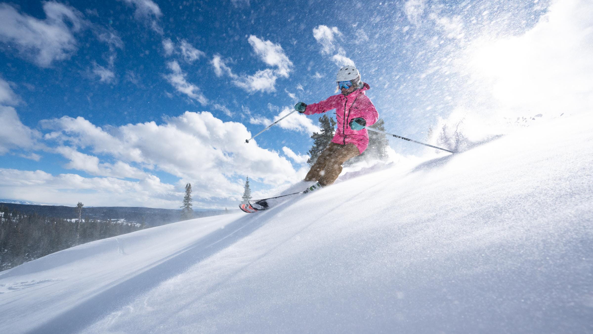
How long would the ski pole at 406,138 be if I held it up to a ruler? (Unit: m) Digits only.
1.10

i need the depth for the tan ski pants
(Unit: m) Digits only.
3.33

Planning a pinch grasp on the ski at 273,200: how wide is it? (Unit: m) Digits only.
0.11

